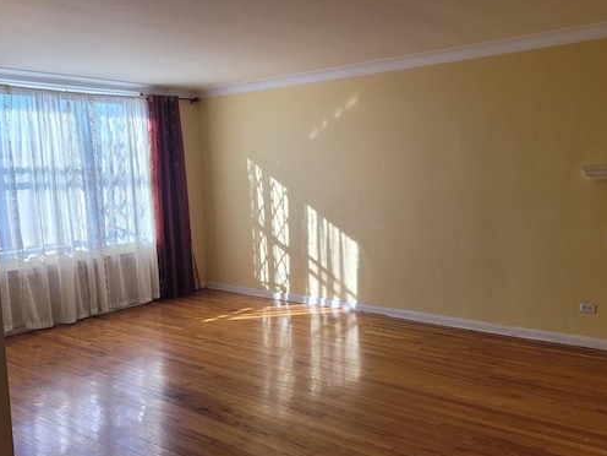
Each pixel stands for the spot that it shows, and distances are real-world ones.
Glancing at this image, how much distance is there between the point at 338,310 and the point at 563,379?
8.04 ft

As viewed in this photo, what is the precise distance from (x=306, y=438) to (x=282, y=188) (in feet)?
11.4

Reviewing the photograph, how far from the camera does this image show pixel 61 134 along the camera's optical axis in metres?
5.46

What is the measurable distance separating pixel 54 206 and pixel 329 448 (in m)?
3.80

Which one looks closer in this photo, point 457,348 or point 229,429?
point 229,429

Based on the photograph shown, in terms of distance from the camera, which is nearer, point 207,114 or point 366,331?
point 366,331

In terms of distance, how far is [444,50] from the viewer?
15.3 feet

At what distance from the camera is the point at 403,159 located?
510cm

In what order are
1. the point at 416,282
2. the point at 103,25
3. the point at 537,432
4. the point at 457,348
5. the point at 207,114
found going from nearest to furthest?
the point at 537,432 → the point at 103,25 → the point at 457,348 → the point at 416,282 → the point at 207,114

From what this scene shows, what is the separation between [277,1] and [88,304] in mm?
3948

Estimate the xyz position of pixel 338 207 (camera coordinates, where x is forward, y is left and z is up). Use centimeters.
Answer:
(564, -36, 21)

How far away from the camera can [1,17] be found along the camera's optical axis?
135 inches

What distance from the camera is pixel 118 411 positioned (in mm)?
3470

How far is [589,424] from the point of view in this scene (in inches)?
118

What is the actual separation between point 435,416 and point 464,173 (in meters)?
2.28

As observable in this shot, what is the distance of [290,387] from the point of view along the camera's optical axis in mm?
3707

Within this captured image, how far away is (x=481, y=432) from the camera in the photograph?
2988 millimetres

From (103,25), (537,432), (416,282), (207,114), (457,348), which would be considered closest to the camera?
(537,432)

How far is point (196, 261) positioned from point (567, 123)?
451 cm

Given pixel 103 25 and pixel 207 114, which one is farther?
pixel 207 114

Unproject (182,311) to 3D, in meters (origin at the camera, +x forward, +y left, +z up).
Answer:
(5.89, 1.27, -0.88)

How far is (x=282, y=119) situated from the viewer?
19.6 feet

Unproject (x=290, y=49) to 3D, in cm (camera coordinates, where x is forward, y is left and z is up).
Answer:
(445, 10, 143)
